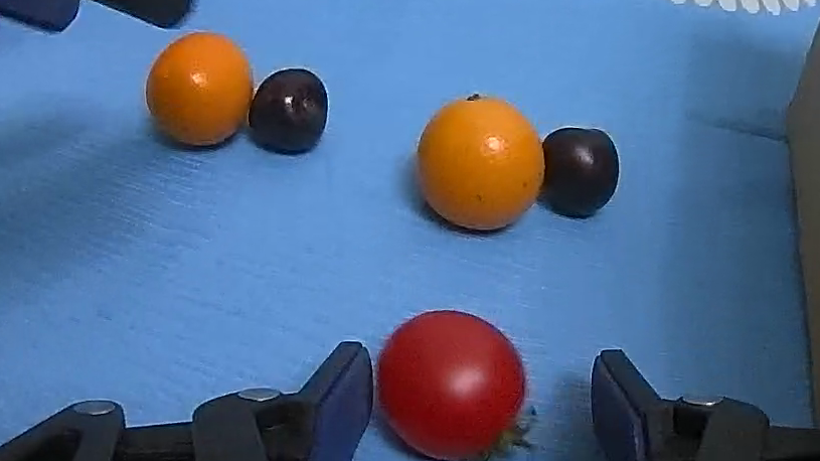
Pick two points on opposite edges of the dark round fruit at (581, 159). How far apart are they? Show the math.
Real size ≈ 2.8 cm
Edges: (581, 128), (581, 217)
Size in the image = 217 − 128 = 89 px
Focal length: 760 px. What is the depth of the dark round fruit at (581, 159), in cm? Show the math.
Distance from the camera = focal length × real size / size in the image = 760 × 2.8 / 89 = 23.9 cm
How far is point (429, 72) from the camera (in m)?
0.295
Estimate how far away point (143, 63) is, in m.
0.280
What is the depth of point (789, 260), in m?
0.228
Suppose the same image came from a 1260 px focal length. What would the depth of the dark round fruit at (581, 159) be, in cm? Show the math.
Distance from the camera = focal length × real size / size in the image = 1260 × 2.8 / 89 = 39.6 cm
